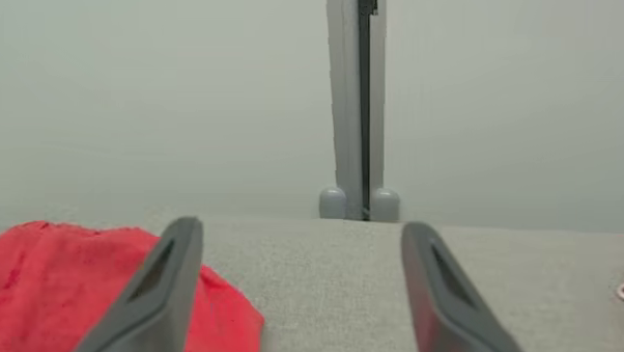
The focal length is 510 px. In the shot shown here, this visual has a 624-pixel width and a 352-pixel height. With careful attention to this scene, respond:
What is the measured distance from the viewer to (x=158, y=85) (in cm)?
68.5

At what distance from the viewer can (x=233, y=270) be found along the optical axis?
13.60 inches

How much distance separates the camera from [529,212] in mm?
654

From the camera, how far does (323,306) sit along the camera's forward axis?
12.02 inches

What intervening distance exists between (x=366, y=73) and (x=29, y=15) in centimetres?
45.7

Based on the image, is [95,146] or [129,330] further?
[95,146]

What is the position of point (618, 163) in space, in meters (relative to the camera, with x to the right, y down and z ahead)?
(0.367, -0.015, 0.602)

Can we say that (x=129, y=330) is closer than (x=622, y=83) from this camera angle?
Yes

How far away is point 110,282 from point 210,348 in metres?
0.055

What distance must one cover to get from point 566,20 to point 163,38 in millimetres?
475

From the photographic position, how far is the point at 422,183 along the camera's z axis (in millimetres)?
672

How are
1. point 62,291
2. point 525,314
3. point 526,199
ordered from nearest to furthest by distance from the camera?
point 62,291 → point 525,314 → point 526,199

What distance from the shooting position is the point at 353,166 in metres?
0.687

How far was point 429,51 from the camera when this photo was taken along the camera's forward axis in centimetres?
59.5

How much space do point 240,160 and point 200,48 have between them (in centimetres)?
15.8

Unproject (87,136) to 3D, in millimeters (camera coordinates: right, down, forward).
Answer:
(-332, -59, 746)

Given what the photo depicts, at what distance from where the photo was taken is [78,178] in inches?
30.86

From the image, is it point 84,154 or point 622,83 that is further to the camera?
point 84,154

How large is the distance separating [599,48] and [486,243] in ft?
1.056

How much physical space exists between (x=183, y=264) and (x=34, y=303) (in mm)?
133

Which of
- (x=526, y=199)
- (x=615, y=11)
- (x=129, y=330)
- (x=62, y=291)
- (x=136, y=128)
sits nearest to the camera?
(x=129, y=330)

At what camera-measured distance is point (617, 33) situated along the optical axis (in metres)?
0.542

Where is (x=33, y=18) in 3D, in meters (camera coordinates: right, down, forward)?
(-0.373, -0.212, 0.680)
